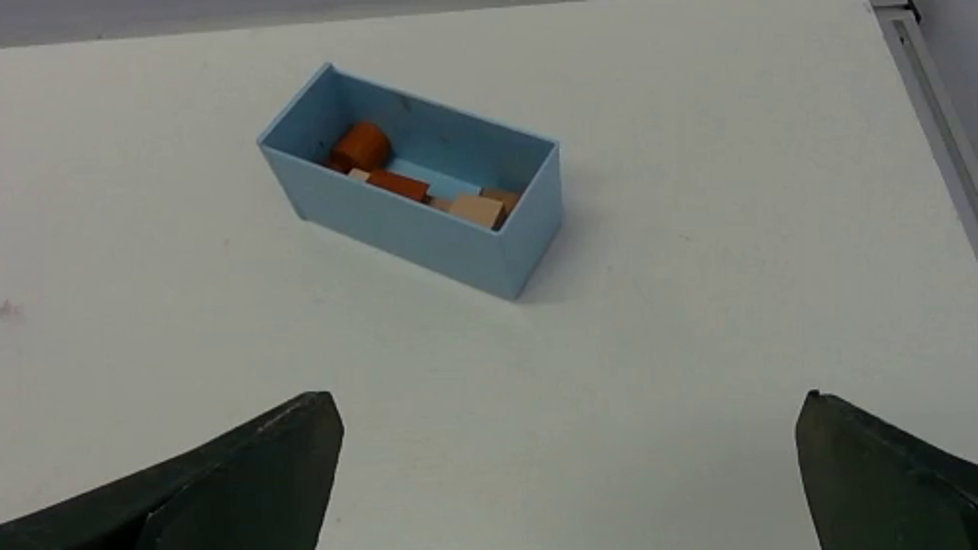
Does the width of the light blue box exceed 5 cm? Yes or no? yes
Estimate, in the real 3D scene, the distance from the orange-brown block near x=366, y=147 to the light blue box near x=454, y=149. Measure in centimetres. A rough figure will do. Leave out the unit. 6
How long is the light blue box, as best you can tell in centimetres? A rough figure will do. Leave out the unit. 18
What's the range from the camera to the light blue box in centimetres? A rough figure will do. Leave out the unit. 50
